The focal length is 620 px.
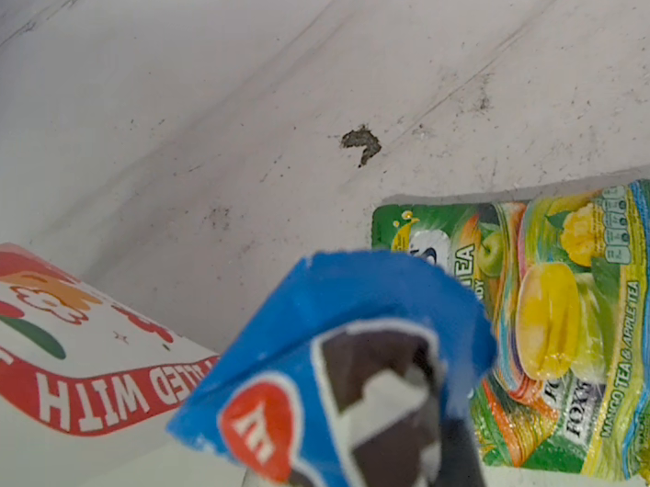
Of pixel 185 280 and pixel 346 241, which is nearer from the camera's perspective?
pixel 346 241

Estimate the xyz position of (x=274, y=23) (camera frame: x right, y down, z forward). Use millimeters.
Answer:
(-40, -167, 488)

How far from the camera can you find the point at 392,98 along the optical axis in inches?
16.29

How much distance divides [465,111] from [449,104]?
1.3 cm

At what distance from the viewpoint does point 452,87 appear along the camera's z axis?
39.0cm

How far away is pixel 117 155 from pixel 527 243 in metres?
0.37

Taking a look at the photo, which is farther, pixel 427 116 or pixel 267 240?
pixel 267 240

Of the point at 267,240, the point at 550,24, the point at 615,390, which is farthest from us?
the point at 267,240

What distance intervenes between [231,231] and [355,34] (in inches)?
6.32

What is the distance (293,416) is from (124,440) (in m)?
0.25

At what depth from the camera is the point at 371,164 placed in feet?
1.35

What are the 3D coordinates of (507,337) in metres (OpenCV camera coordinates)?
(0.091, 0.041, 0.309)

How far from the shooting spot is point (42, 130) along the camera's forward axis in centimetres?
61.8

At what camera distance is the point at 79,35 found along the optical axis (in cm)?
62.5

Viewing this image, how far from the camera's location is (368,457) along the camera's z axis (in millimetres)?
68

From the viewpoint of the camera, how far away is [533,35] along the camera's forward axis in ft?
1.19

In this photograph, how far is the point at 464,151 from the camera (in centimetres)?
37.6

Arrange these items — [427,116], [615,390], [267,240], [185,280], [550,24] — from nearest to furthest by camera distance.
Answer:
1. [615,390]
2. [550,24]
3. [427,116]
4. [267,240]
5. [185,280]

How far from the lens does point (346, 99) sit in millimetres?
434

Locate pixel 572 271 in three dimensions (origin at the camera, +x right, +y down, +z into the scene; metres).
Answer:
(0.121, 0.012, 0.296)

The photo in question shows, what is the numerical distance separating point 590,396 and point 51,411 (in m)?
0.22

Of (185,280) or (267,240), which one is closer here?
(267,240)

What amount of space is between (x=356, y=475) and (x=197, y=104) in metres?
0.48
